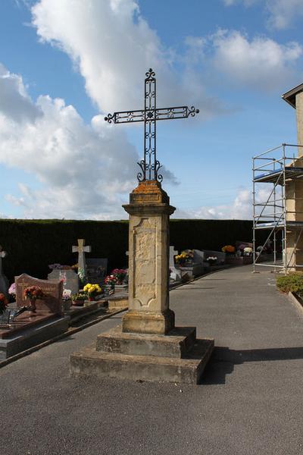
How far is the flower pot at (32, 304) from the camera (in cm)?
833.6
